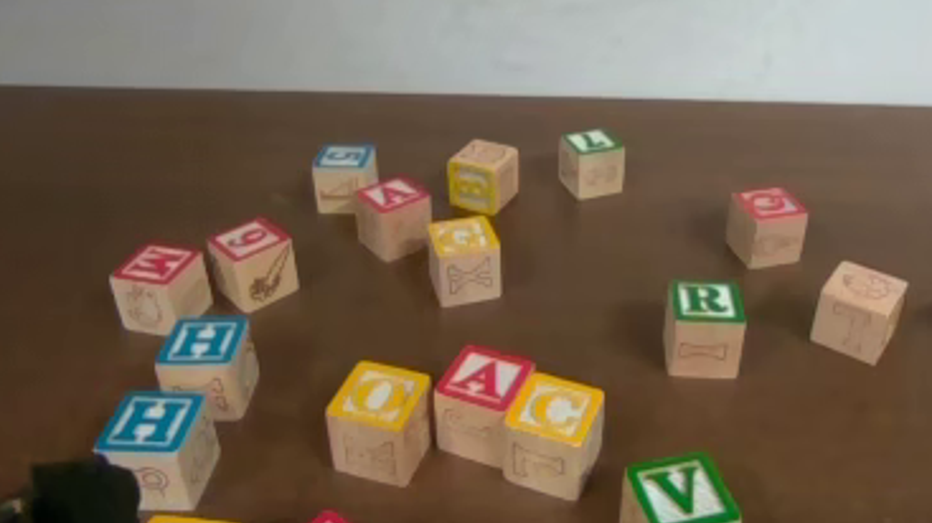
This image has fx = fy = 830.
**Question:** Is the plain cube @ (859, 303) narrow enough for a 0.7 in grip?
A) Yes B) No
**Answer:** B)

**Question:** what sideways direction should the plain cube @ (859, 303) move in to be centred in the image horizontally?
A) left B) right
**Answer:** A)

